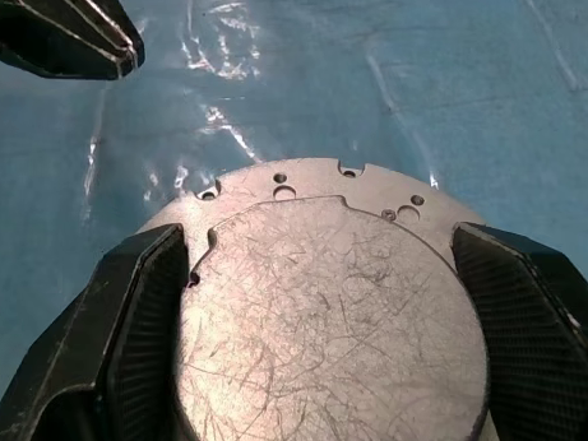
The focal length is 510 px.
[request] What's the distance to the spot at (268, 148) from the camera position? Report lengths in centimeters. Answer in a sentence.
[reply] The spot at (268, 148) sits 17.7 cm from the camera.
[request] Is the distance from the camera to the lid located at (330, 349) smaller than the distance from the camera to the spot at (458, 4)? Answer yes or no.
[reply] yes
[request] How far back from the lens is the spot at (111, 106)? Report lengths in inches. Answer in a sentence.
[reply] The spot at (111, 106) sits 7.5 in from the camera.
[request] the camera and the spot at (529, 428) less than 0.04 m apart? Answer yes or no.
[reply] no
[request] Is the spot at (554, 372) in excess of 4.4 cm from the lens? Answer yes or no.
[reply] yes
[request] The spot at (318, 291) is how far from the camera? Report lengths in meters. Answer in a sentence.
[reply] The spot at (318, 291) appears at a camera distance of 0.091 m.
